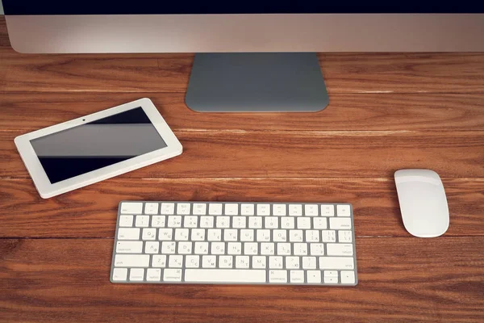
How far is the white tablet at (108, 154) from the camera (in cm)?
70.2
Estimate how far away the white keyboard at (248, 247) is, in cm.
60.2
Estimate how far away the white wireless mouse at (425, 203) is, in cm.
63.6
